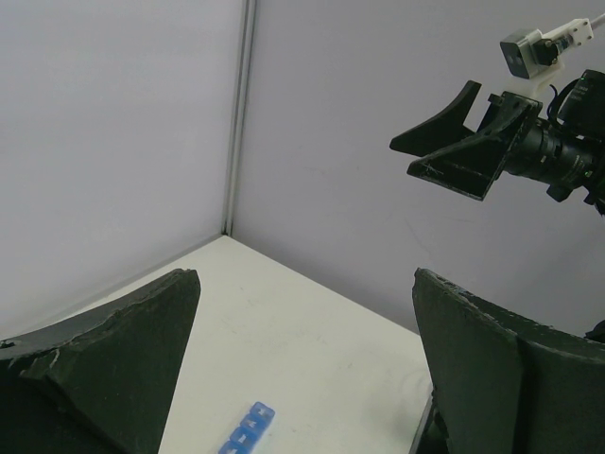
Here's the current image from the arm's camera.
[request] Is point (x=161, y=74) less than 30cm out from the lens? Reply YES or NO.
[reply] NO
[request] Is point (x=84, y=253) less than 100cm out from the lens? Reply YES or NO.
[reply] YES
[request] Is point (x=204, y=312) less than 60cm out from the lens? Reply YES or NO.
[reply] NO
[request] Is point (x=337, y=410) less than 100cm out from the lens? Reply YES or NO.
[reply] YES
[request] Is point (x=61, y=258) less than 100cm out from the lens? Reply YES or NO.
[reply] YES
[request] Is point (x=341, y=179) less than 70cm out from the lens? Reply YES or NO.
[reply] NO
